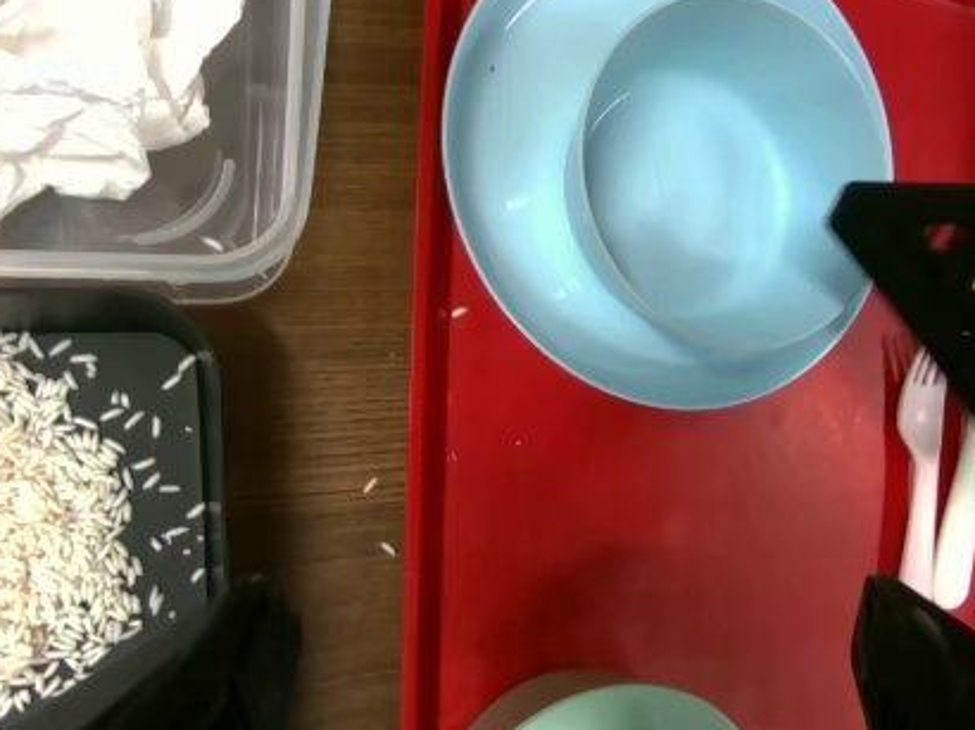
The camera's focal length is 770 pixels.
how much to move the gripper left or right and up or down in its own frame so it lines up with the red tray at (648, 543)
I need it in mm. right 28 mm / down 127 mm
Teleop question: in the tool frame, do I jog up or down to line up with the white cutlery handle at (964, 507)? down
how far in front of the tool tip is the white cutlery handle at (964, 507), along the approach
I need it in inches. roughly 8.0 in
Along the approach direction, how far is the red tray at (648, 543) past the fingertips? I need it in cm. roughly 16.1 cm
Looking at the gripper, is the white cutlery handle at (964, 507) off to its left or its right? right
